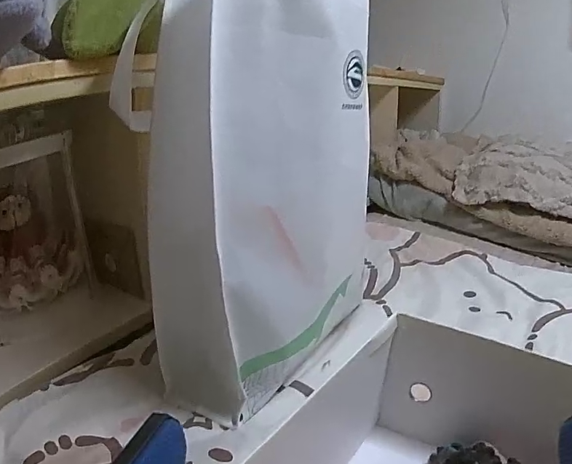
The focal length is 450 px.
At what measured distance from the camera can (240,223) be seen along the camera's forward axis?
328 mm

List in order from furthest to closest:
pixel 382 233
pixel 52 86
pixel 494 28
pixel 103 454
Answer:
pixel 494 28, pixel 382 233, pixel 52 86, pixel 103 454

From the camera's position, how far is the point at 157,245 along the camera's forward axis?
0.343 m

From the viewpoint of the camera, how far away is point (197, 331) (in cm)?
34.7

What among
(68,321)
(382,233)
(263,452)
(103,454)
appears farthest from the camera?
(382,233)

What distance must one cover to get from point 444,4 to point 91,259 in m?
1.179

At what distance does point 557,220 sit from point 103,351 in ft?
2.538

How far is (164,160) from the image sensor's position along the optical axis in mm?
320

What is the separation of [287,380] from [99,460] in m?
0.188

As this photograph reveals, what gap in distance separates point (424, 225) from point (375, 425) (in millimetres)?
556

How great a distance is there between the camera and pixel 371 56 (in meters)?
1.348

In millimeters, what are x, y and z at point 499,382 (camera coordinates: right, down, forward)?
(159, 112, 296)

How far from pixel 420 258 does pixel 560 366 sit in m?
0.445

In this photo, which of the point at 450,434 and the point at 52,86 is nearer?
the point at 450,434

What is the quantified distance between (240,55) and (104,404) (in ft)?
1.023

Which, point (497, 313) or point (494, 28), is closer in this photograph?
point (497, 313)

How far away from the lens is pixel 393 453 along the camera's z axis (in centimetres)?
33.0

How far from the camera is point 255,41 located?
0.301m

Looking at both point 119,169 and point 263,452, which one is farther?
point 119,169

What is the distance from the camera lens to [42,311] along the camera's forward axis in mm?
471

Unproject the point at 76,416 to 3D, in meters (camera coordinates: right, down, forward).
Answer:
(-0.195, 0.154, 0.345)

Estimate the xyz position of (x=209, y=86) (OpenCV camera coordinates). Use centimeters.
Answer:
(-5.4, -9.8, 28.8)

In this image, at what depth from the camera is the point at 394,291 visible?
1.966 feet
